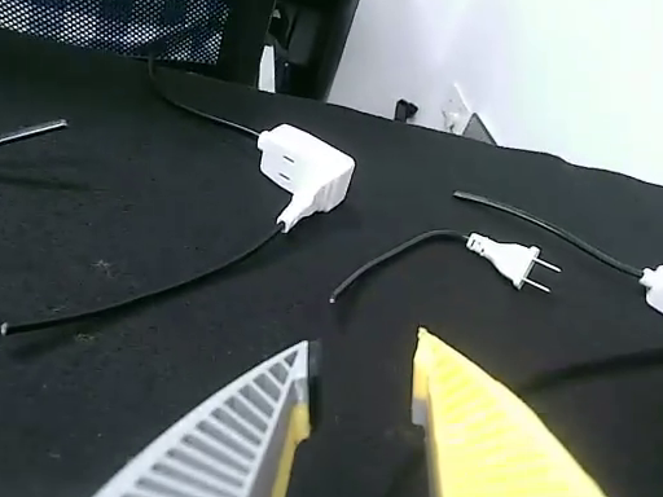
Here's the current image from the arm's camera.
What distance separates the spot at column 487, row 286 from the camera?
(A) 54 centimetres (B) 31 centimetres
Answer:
(B)
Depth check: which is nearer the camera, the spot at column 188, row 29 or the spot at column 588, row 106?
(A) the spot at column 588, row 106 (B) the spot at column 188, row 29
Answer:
(B)
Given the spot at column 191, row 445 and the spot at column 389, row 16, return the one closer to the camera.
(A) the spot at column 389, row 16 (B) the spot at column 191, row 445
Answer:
(B)
